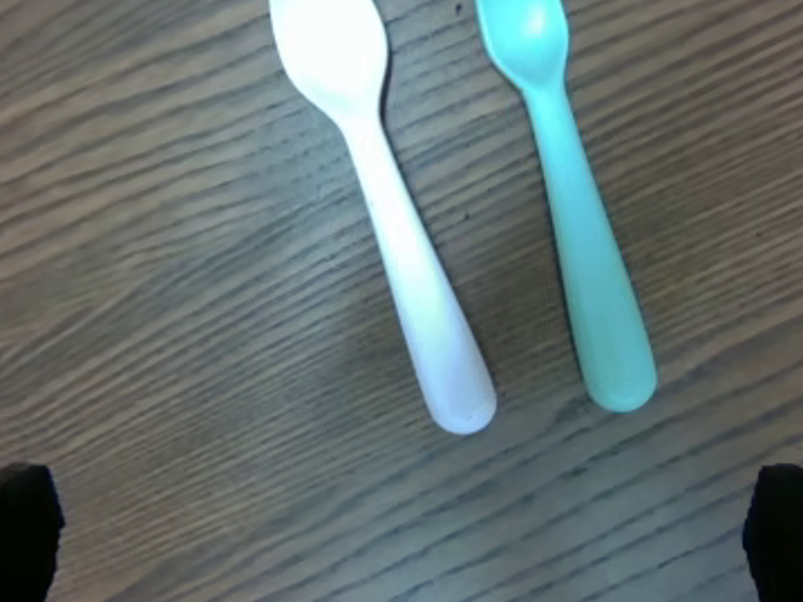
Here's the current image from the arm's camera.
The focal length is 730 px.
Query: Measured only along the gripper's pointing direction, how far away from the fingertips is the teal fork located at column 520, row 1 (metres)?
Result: The remaining forward travel before the fingers are even with the teal fork located at column 520, row 1 is 0.155 m.
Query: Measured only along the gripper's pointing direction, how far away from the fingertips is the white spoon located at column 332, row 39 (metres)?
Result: The remaining forward travel before the fingers are even with the white spoon located at column 332, row 39 is 0.153 m.
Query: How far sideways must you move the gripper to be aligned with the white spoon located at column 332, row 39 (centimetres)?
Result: To be in line with the white spoon located at column 332, row 39, the fingertips should slide 1.9 cm left.
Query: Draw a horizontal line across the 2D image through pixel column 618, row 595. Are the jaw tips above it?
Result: Yes.
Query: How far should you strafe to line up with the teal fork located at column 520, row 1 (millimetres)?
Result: Laterally, the teal fork located at column 520, row 1 lies away from the gripper tips by 37 mm right.
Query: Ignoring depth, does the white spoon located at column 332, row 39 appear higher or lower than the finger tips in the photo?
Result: In the photo, the white spoon located at column 332, row 39 appears higher than the finger tips.
